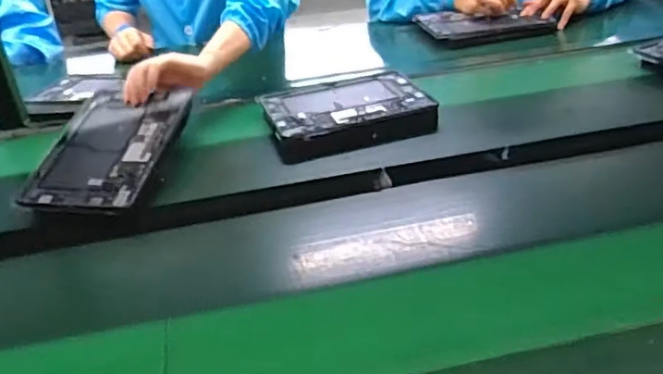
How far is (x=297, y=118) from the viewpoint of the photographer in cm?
90.4

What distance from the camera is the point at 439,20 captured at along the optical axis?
123.7 cm

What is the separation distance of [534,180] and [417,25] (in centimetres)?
61.2

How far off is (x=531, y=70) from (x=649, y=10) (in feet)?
1.644

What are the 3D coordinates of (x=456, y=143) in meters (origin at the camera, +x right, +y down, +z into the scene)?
(0.189, -0.065, 0.891)

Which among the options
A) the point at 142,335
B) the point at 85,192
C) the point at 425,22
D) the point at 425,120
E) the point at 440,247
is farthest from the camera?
the point at 425,22

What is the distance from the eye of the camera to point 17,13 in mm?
1278

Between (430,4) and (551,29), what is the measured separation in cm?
26.0

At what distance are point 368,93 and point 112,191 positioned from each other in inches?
17.22

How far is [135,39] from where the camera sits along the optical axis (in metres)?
1.213

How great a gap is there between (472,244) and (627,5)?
97.5 cm

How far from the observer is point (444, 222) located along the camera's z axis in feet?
2.276

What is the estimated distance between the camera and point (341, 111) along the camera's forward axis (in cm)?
91.3

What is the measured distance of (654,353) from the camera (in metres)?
0.524

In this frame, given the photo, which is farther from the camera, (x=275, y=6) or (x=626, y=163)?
(x=275, y=6)

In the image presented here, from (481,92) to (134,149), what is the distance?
62.5cm

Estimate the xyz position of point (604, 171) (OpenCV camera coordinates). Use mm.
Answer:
(358, -20, 776)

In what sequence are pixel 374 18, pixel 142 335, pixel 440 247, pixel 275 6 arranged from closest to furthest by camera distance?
pixel 142 335 < pixel 440 247 < pixel 275 6 < pixel 374 18

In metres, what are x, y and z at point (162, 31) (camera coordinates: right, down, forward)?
(-0.395, -0.363, 1.354)

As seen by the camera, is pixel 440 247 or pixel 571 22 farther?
pixel 571 22

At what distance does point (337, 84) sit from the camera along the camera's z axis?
101.1 cm

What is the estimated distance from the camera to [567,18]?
123.3cm

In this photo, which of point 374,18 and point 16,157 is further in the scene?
point 374,18
